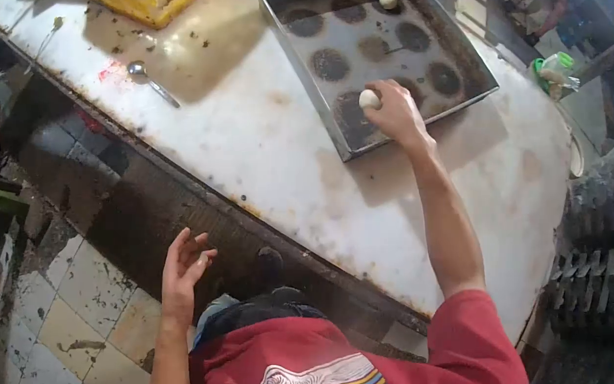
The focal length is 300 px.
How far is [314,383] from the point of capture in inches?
10.89

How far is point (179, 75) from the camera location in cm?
53.1

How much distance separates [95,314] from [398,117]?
66.28 inches

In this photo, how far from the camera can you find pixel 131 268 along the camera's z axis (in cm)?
129.0

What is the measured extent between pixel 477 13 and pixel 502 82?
6.123 feet

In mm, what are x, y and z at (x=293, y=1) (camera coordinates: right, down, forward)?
(-18, -434, 591)

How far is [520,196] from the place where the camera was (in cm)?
57.8

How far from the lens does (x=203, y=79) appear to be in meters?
0.54

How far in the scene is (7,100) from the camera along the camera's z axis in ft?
4.47

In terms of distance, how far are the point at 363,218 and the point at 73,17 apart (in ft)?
2.82

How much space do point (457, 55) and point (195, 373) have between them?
862 millimetres

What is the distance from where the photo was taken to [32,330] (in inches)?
44.34

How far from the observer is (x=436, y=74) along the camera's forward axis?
603mm

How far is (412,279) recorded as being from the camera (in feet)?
1.74

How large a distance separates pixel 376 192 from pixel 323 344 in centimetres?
28.1

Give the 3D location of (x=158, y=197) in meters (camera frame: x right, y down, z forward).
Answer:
(-0.710, 0.037, 1.327)

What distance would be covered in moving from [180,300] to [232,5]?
61.8cm

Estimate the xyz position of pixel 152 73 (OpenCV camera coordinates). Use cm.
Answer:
(-30.9, -23.9, 51.7)
